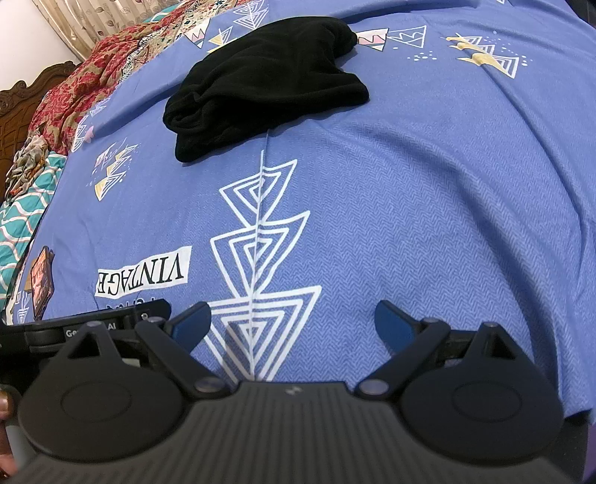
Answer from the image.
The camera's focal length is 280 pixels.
please estimate depth for the spot at (x=290, y=136)
Reply in plain English.
Answer:
Around 0.24 metres.
Which lies at the greater depth: the spot at (x=244, y=32) or the spot at (x=363, y=342)? Reply in plain English.
Answer:
Farther: the spot at (x=244, y=32)
How far is the spot at (x=168, y=38) from where the picture was taken? Reply in plain English.
Answer:
It's about 0.51 metres away.
What's the depth to the spot at (x=298, y=373)? Reply in plain English.
Answer:
0.14 metres, roughly.
What is the distance between the camera and the spot at (x=138, y=77)? Reply in plain English.
Answer:
0.54 metres, roughly.
If I'm looking through this camera, how far away is the spot at (x=515, y=301)? Reply in plain English.
Answer:
0.11 metres.
Give an estimate of the distance between the spot at (x=138, y=77) and the spot at (x=515, y=301). Reply in plain English.
Answer:
Around 0.81 metres, point to point.
Work out how far the spot at (x=363, y=342) is from the spot at (x=168, y=38). Reply in plain English.
Answer:
My estimate is 0.77 metres.
